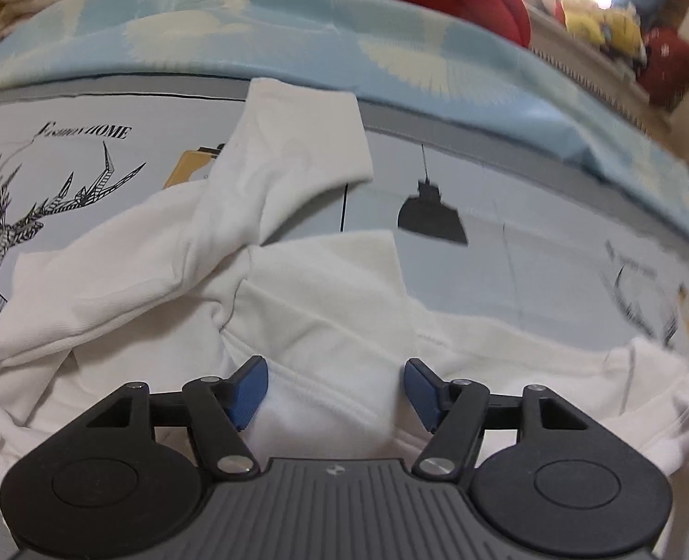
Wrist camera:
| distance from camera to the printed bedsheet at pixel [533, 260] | 0.266 m. |
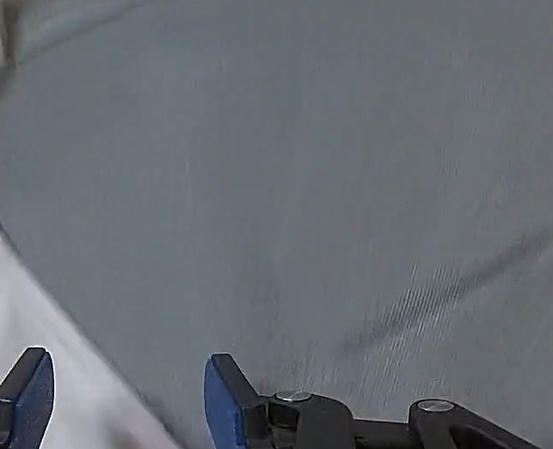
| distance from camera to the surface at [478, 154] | 0.249 m. |
